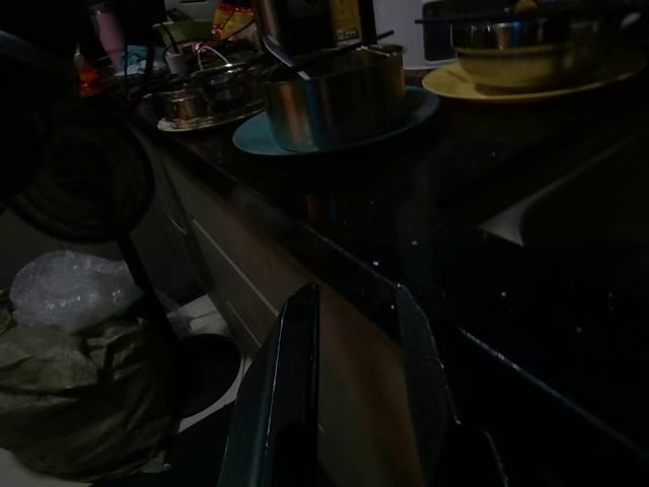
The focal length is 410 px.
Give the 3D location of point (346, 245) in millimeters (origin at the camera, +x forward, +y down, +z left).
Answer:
(251, 5, -14)

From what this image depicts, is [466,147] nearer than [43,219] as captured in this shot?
Yes

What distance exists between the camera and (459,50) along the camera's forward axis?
43.4 centimetres

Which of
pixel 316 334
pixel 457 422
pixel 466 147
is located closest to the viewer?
pixel 457 422

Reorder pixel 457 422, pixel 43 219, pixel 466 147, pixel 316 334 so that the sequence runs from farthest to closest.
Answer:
pixel 43 219 > pixel 466 147 > pixel 316 334 > pixel 457 422

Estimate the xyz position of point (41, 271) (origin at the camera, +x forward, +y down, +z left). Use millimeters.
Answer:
(1091, 92, 757)

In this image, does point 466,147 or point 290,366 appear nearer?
point 290,366

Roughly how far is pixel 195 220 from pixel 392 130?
64.9 cm

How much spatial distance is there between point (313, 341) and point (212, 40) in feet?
4.281

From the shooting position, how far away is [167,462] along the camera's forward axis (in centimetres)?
100.7

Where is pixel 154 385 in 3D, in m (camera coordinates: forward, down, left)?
(1.044, 0.379, 0.434)

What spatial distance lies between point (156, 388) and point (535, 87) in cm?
105.3

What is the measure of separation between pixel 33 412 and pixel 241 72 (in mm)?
871

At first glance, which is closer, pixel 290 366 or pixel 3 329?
pixel 290 366

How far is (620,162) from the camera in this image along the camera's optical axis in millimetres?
354

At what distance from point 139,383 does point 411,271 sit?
100.1 cm

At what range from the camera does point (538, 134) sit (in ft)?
1.125

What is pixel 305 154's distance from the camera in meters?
0.365

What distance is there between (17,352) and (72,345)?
11.2 cm

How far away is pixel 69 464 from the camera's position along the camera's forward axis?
37.13 inches

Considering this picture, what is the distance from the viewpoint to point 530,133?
0.348m

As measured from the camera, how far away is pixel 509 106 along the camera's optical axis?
0.408m

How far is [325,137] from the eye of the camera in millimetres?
373
